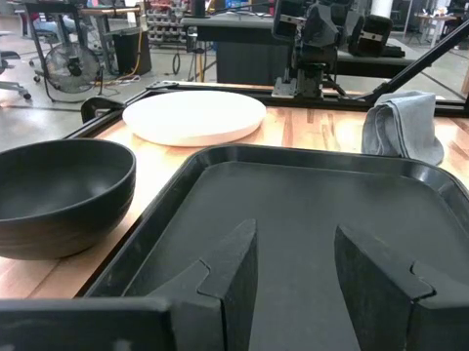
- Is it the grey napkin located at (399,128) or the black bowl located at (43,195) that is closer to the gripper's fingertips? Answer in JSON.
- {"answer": "black bowl"}
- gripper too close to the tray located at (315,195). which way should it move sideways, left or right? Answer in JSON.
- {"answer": "left"}
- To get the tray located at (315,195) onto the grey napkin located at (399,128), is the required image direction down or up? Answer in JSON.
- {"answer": "up"}
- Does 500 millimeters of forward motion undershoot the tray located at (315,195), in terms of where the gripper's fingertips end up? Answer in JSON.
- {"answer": false}
